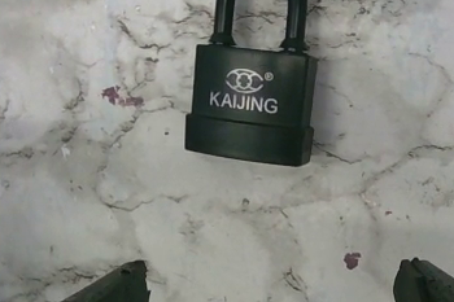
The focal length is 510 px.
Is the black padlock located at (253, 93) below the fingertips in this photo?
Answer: No.
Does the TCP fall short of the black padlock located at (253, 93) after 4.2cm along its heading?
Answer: yes
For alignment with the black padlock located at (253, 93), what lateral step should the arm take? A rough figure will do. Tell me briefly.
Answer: Close to 1cm left.
